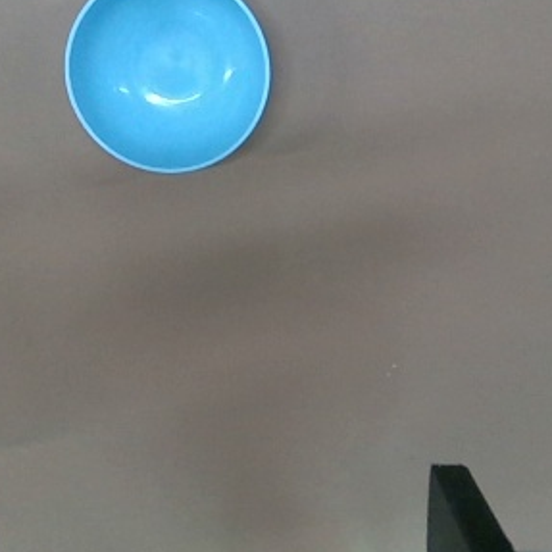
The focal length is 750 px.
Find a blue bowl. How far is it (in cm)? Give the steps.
Location: (166, 50)
Edges: (66, 70), (268, 70)
Size in the image = 268 − 66 = 202 px
Physical size ≈ 13.3 cm
Depth = focal length × physical size / size in the image = 750 × 13.3 / 202 = 49.4 cm
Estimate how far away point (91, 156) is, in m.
0.556
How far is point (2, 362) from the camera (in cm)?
60.4
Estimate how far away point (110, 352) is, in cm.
60.3
